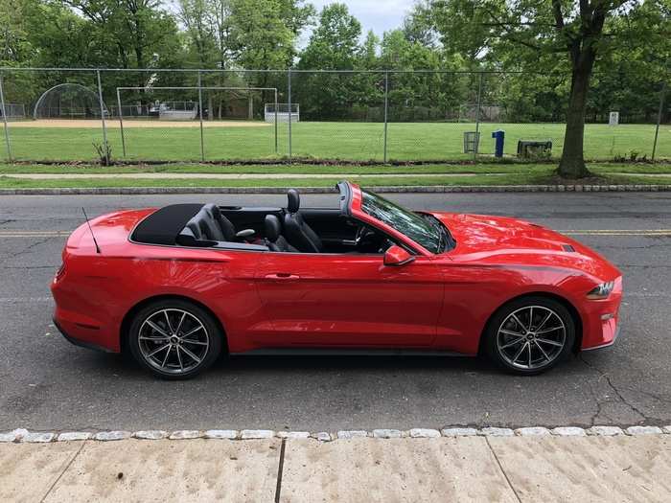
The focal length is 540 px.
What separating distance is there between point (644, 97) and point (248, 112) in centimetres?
3950

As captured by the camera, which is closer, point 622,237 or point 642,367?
point 642,367

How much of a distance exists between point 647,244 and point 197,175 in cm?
1178

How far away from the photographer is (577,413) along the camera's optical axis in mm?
3625

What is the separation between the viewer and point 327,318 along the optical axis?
3975 mm

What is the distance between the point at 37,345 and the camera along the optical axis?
15.4ft

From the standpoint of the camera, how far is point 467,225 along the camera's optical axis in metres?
4.92

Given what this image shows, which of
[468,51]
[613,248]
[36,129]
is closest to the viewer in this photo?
[613,248]

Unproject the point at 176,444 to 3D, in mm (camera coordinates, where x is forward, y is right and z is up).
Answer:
(3176, -925, -1123)

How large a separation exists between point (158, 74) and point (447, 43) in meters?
21.7

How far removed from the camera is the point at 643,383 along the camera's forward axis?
4.05 meters

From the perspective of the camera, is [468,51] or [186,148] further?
[186,148]

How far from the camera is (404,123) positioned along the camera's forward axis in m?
27.7

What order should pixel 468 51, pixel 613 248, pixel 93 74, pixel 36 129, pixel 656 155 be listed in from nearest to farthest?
pixel 613 248
pixel 468 51
pixel 656 155
pixel 36 129
pixel 93 74

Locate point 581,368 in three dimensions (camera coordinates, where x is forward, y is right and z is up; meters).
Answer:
(4.30, 1.94, -0.92)

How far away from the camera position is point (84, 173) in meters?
16.2

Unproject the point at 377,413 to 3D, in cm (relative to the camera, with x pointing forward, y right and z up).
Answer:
(361, 28, -107)

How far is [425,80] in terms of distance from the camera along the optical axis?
25141mm

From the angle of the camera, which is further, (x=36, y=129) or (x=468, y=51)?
(x=36, y=129)

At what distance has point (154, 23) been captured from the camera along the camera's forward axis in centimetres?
6506

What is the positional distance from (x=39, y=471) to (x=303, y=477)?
1.42 metres

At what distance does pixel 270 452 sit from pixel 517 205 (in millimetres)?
10113

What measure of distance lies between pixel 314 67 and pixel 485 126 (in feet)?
180
